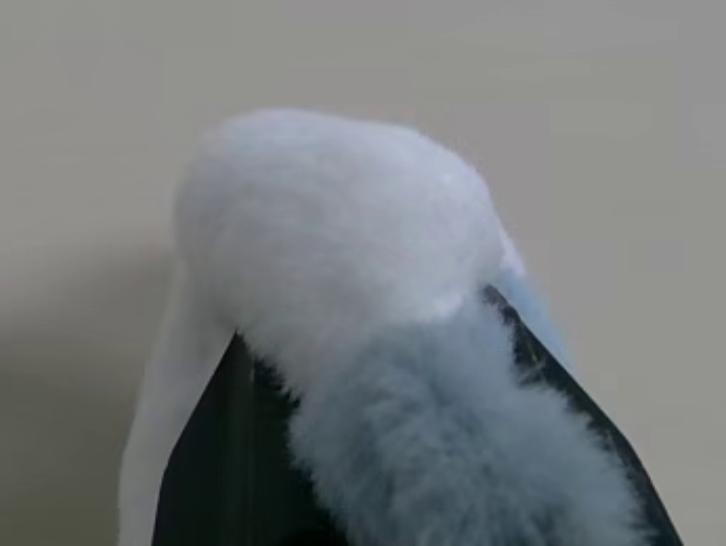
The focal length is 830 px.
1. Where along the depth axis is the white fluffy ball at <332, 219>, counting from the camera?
2.9 inches
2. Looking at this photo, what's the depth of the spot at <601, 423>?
2.7 inches
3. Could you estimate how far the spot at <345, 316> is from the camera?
2.7 inches
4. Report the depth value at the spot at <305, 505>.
2.5 inches
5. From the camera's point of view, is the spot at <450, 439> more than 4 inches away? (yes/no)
no
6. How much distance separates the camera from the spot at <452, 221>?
3.0 inches
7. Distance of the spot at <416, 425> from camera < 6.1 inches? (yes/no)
yes
